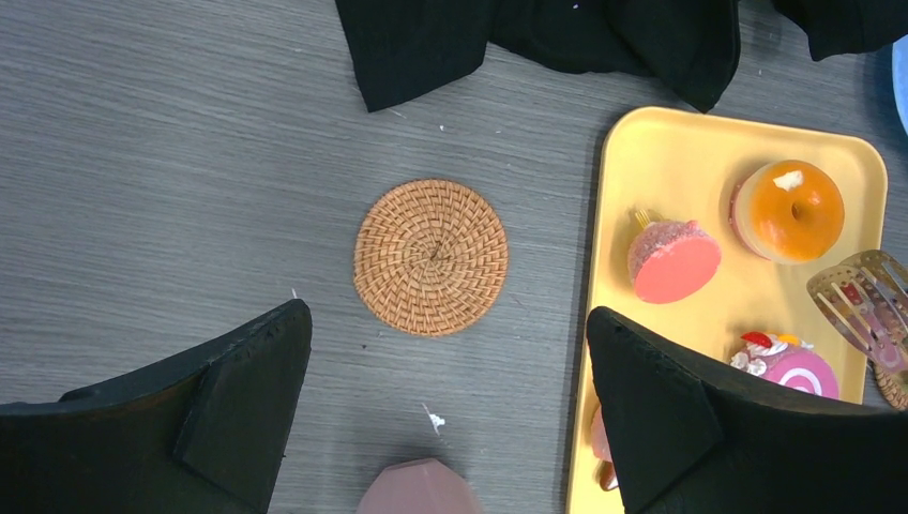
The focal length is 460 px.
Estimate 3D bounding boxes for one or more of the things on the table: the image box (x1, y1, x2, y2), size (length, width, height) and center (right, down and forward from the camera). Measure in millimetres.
pink plastic object: [629, 221, 722, 304]; [52, 50, 49]; [130, 5, 293] mm

